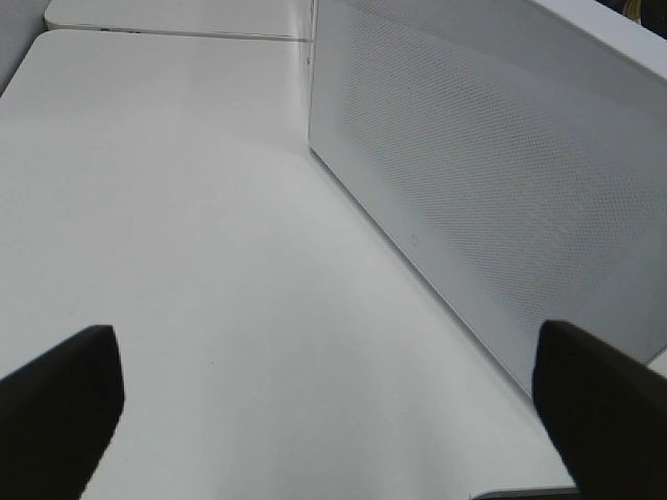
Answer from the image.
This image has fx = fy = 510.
| more remote of point column 362, row 84 and point column 52, row 161 | point column 52, row 161 |
| real distance point column 52, row 161 to point column 635, row 103 | 0.491 m |
| estimated depth of point column 278, row 298 | 0.419 m |
| direct distance point column 319, row 203–point column 362, row 84 | 0.126 m |
| real distance point column 278, row 298 to point column 168, row 201 | 0.150 m |
| distance from camera to point column 168, row 201 | 0.481 m |
| point column 562, row 100 z distance from camera | 0.266 m |
| point column 635, row 103 vs point column 319, row 203 nearer | point column 635, row 103 |
